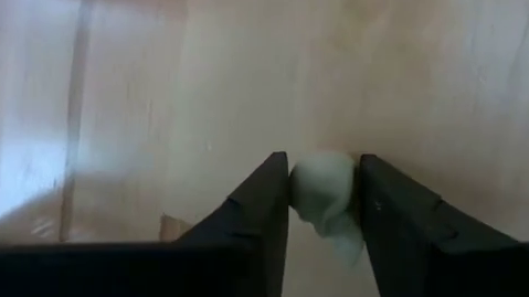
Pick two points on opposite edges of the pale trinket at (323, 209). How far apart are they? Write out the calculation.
True size ≈ 1.7 cm
Opposite edges: (296, 211), (353, 207)
Size in pixels = √((353 - 296)² + (211 - 207)²) = 57 px
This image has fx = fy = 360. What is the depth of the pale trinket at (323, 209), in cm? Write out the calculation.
Distance = focal length × true size / size in pixels = 360 × 1.7 / 57 = 10.7 cm
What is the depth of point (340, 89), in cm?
11.0
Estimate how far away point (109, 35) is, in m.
0.136
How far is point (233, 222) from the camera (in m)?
0.065
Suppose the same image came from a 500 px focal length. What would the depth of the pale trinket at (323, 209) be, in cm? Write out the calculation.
Distance = focal length × true size / size in pixels = 500 × 1.7 / 57 = 14.9 cm
